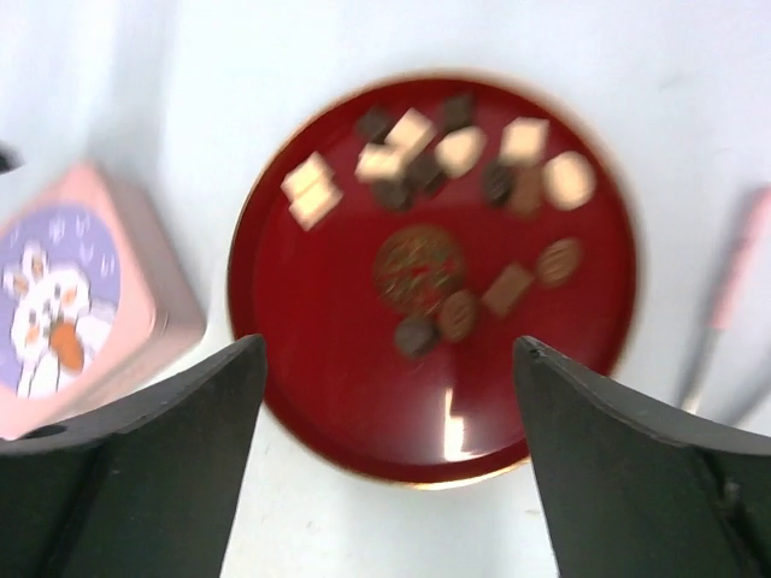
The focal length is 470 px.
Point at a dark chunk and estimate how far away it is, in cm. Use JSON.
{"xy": [376, 123], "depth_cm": 36.9}
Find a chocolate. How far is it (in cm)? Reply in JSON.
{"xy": [455, 318], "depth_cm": 32.5}
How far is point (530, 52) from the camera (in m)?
0.362
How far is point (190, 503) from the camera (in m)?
0.096
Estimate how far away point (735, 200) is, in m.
0.302
